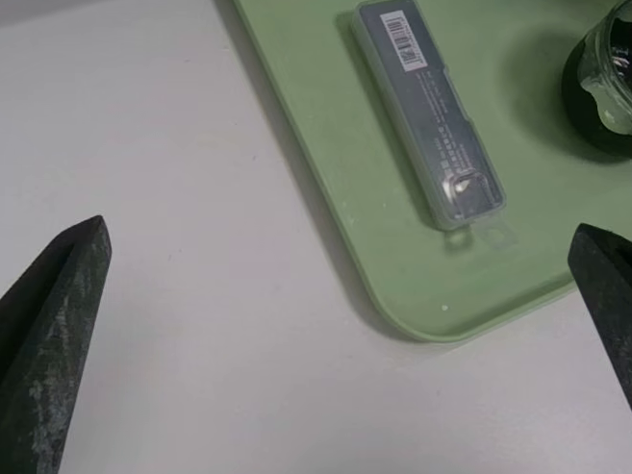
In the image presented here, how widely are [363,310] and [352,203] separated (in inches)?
2.06

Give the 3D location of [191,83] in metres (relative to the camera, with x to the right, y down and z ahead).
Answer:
(-0.062, -0.076, 0.309)

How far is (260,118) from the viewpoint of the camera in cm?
31.1

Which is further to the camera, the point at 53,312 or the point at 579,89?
the point at 579,89

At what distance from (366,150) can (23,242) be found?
16.8 cm

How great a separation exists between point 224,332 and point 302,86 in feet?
0.430

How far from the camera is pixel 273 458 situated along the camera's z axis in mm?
264

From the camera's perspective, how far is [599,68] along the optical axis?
0.304 meters

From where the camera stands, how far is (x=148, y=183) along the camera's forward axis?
0.949 feet

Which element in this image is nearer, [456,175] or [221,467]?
[221,467]

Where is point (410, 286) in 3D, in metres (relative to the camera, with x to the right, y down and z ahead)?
(0.045, 0.024, 0.298)

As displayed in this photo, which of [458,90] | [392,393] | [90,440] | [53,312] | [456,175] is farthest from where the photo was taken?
[458,90]

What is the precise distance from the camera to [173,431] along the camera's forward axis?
25.9 centimetres

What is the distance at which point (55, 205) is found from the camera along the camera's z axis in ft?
0.909

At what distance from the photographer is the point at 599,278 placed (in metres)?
0.117

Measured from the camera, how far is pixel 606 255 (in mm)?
114

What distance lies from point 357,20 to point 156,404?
213mm

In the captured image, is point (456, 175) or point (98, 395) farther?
point (456, 175)

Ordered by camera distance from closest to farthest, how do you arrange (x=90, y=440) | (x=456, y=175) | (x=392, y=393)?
(x=90, y=440) < (x=392, y=393) < (x=456, y=175)

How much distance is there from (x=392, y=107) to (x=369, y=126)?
1.5 centimetres

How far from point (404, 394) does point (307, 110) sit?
5.77 inches

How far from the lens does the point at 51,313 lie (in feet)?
0.304

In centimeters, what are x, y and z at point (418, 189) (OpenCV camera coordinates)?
(5.1, -2.3, 31.4)
